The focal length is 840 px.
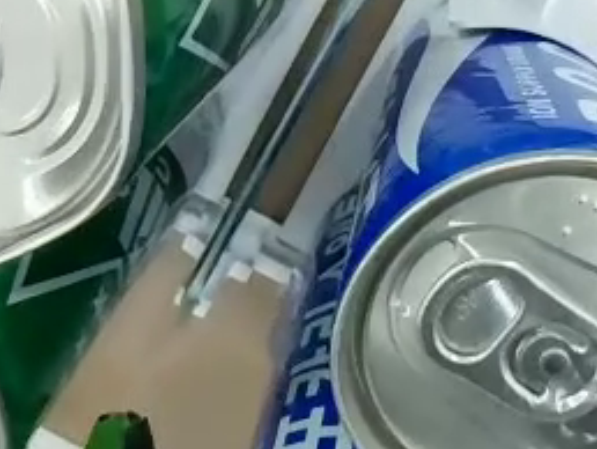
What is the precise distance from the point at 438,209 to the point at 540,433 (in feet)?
0.10

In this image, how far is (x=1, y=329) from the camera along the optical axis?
0.11 m

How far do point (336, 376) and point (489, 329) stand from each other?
1.8 centimetres

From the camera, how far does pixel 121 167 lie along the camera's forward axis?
87 mm

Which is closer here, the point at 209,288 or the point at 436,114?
the point at 436,114

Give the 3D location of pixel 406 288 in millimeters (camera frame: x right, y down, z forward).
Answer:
(11, 7, 89)

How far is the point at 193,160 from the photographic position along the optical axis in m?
0.21

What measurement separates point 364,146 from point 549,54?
0.301 ft

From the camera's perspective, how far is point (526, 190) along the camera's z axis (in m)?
0.09

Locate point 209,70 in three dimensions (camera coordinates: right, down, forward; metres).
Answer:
(-0.013, -0.021, 0.116)

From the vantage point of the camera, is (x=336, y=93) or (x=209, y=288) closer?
(x=336, y=93)

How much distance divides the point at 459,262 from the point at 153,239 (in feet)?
0.33

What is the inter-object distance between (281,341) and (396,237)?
172 millimetres

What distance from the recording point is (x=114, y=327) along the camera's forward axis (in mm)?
266

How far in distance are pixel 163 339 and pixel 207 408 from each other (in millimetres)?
29

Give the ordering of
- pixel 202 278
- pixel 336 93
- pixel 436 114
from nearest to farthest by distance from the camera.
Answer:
pixel 436 114, pixel 336 93, pixel 202 278

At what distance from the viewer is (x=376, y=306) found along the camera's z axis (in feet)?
0.30

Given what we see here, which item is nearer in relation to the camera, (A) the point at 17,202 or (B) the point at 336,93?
(A) the point at 17,202

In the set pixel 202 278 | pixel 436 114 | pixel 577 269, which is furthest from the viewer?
pixel 202 278

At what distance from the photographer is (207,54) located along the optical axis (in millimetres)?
109

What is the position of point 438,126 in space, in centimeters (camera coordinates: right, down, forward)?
(1.7, -1.2, 10.2)

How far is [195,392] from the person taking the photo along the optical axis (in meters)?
0.27

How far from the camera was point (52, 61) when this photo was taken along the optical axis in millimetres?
82
